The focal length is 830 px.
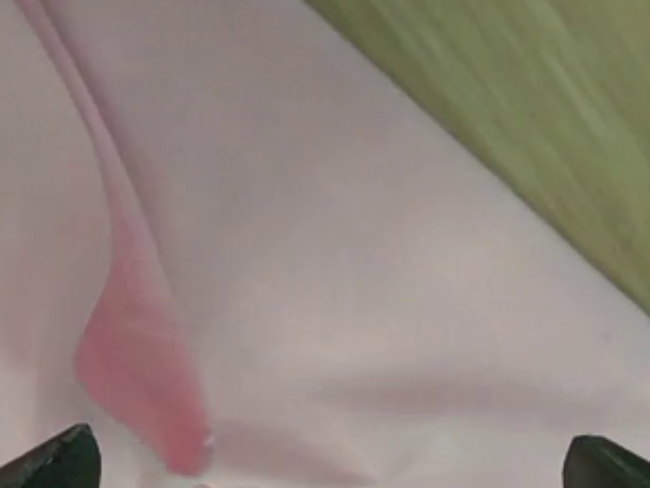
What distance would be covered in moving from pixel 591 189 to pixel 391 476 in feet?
0.340

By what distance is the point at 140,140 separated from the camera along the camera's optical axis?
0.195m

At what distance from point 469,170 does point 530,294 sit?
0.147 feet

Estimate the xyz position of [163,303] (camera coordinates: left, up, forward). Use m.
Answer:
(0.040, -0.015, 0.207)

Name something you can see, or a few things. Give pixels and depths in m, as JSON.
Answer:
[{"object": "cloth", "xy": [315, 370], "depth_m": 0.227}]

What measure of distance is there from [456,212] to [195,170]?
0.238ft

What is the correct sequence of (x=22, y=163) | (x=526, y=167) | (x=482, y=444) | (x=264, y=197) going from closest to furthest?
(x=22, y=163) → (x=264, y=197) → (x=526, y=167) → (x=482, y=444)

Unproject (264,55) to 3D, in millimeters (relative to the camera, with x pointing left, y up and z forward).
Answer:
(14, 43, 201)

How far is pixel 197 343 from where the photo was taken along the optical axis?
0.212 meters

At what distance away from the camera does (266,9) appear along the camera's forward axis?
7.80 inches

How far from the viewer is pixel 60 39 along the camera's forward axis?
184 millimetres

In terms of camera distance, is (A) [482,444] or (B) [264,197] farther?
(A) [482,444]

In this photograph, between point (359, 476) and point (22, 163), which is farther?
point (359, 476)

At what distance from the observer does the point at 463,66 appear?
0.717 ft

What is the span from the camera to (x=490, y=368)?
0.810 ft

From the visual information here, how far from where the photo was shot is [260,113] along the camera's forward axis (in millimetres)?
203

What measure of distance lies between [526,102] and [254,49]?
3.01 inches

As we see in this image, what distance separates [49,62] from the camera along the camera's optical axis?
0.185 metres
